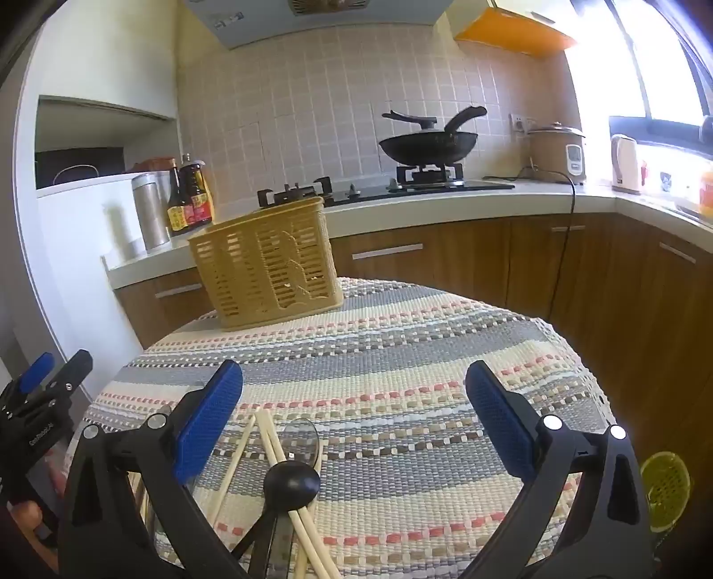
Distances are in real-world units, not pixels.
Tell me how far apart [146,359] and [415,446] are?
397 millimetres

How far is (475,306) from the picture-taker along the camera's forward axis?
1.028 feet

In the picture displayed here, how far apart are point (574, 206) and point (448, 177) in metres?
0.385

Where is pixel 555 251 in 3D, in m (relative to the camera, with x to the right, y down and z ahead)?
(0.530, -0.102, 0.582)

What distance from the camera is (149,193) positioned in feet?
1.661

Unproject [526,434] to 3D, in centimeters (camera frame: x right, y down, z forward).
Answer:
(4.9, 4.2, 6.0)

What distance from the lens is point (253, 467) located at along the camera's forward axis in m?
0.170

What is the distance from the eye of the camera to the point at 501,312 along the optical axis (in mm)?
293

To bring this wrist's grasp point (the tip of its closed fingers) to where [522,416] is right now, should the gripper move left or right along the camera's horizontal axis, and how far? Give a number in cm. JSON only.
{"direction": "right", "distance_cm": 5.0}

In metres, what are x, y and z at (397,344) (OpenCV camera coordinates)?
(0.044, 0.058, 0.285)

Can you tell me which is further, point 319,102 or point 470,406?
point 319,102

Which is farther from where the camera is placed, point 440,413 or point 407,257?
point 407,257

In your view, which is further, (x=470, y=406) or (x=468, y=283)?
(x=468, y=283)

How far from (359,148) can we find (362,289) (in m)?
0.794

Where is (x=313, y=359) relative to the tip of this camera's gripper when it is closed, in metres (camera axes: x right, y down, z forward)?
(-0.046, 0.038, 0.156)

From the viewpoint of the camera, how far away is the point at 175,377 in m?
0.282

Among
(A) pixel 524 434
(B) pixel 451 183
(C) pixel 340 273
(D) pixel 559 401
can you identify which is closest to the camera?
(A) pixel 524 434

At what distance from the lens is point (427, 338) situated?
11.19 inches

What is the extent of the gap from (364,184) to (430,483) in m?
1.032

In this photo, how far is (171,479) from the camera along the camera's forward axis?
0.042 m

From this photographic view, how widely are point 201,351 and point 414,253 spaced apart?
0.433 m

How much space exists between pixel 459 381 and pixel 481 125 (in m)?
1.178

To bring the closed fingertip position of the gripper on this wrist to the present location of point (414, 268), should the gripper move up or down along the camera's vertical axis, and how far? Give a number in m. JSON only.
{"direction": "up", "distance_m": 0.081}

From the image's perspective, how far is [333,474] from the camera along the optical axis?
163 mm

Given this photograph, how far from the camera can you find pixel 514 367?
219 mm

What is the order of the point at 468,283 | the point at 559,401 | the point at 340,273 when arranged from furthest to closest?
the point at 468,283
the point at 340,273
the point at 559,401

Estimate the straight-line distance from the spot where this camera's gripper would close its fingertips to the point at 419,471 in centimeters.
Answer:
10.0
